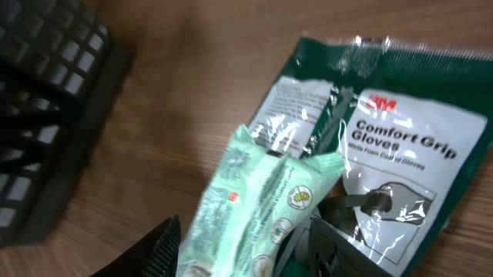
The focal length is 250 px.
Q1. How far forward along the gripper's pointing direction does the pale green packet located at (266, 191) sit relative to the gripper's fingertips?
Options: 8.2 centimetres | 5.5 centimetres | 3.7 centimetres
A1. 3.7 centimetres

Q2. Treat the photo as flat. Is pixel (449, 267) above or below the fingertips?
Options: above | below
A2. below

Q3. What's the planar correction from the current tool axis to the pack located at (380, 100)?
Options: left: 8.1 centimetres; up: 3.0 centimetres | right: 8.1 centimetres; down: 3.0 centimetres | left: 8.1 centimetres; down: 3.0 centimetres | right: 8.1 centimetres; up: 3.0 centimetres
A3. right: 8.1 centimetres; up: 3.0 centimetres

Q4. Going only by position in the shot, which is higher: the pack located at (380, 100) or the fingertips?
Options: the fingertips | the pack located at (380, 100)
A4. the pack located at (380, 100)

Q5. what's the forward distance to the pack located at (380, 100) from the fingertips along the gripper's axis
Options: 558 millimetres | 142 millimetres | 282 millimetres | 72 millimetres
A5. 72 millimetres

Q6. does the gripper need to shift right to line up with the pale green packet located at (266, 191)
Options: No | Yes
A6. Yes

